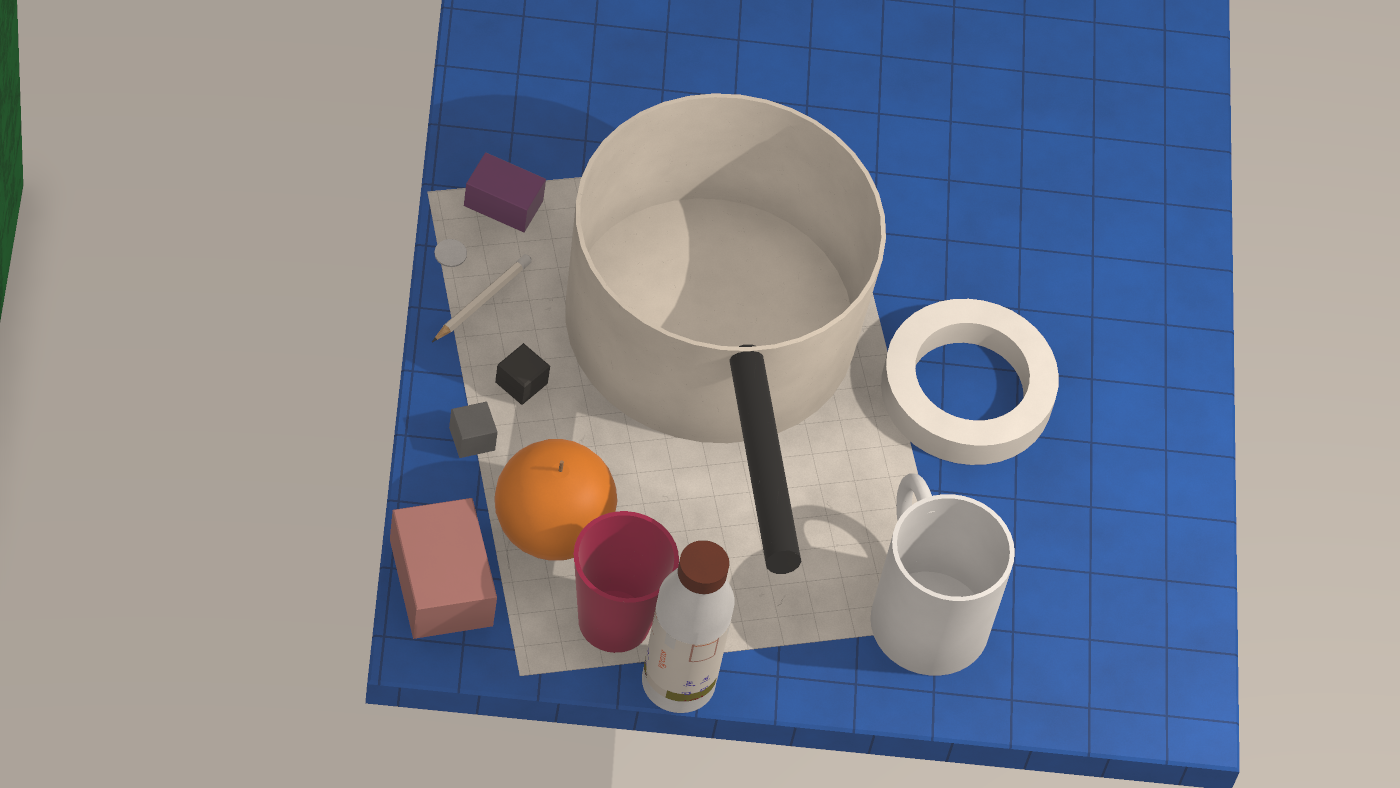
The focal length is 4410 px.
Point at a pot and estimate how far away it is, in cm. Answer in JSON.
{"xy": [724, 278], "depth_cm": 293.1}
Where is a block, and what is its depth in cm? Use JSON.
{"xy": [443, 568], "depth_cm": 275.0}
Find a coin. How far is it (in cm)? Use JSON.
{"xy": [450, 253], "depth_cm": 292.0}
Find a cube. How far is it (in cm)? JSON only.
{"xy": [522, 374], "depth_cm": 284.9}
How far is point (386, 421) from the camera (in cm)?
372.4
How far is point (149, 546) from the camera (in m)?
3.634
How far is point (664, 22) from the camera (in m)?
3.046
